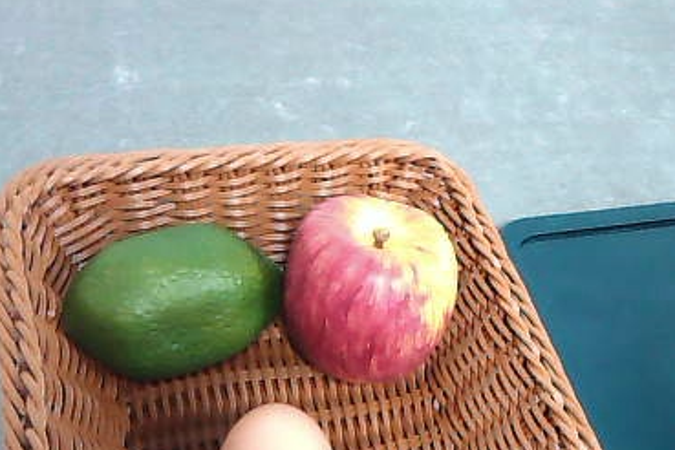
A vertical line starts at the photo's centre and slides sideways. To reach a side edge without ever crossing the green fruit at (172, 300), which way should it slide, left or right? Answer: right
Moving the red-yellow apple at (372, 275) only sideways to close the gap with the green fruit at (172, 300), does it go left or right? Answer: left
